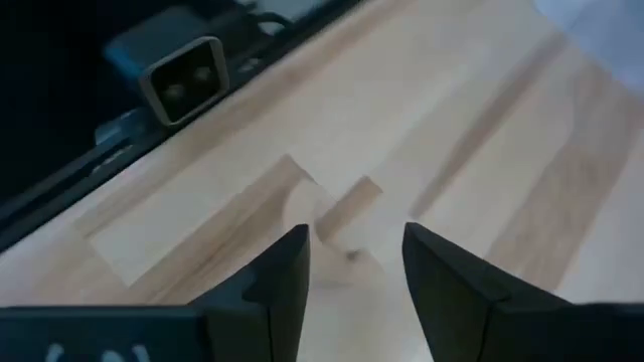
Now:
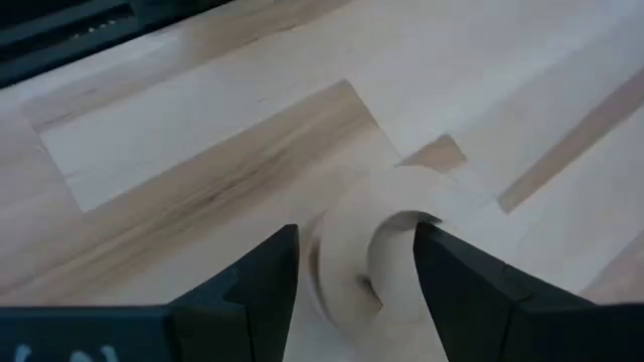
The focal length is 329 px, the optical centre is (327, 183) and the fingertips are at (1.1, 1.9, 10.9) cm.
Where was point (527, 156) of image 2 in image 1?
[425, 178]
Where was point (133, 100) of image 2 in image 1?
[147, 201]
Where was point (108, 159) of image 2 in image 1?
[137, 246]
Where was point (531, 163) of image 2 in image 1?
[429, 182]
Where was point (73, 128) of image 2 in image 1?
[110, 230]
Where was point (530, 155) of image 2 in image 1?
[427, 177]
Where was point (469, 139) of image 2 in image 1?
[381, 176]
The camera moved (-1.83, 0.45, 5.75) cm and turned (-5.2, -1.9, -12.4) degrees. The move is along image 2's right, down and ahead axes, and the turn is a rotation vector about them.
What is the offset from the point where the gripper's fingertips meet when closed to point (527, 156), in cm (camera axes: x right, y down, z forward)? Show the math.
Same point in image 1: (425, 178)
Lens distortion: small
With the camera's turn undone = (425, 178) rotated by (5.2, 1.9, 12.4) degrees = (439, 171)
Shift in x = 439 - 527 = -88 px
Pixels from centre = 439 - 327 = 112 px
Depth = (focal length * move right - pixels from centre * move ahead) / shift = (329 * (-1.83) - 112 * 5.75) / (-88) = (-602.07 - 644) / (-88) = -1246.07 / (-88) = 14.2 cm
Right of the camera: about 8.8 cm
Down from the camera: about -1.2 cm
From the fingertips = (right, down, depth) - fingertips = (8.8, -1.2, 14.2) - (1.1, 1.9, 10.9) = (7.7, -3.1, 3.3) cm
Between the fingers? no
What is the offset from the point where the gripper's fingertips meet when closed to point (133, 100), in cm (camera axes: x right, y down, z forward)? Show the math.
Same point in image 1: (147, 201)
Lens distortion: small
With the camera's turn undone = (147, 201) rotated by (5.2, 1.9, 12.4) degrees = (164, 134)
Shift in y = 134 - 100 = 34 px
Pixels from centre = 134 - 183 = -49 px
Depth = (focal length * move down - pixels from centre * move ahead) / shift = (329 * 0.45 - (-49) * 5.75) / 34 = (148.05 - (-281.75)) / 34 = 429.8 / 34 = 12.6 cm
Right of the camera = (x - centre x) * depth / focal length = (133 - 327) * 12.6 / 329 = -7.4 cm
Down from the camera = (y - centre y) * depth / focal length = (100 - 183) * 12.6 / 329 = -3.2 cm
From the fingertips = (right, down, depth) - fingertips = (-7.4, -3.2, 12.6) - (1.1, 1.9, 10.9) = (-8.5, -5.1, 1.7) cm
Between the fingers? no
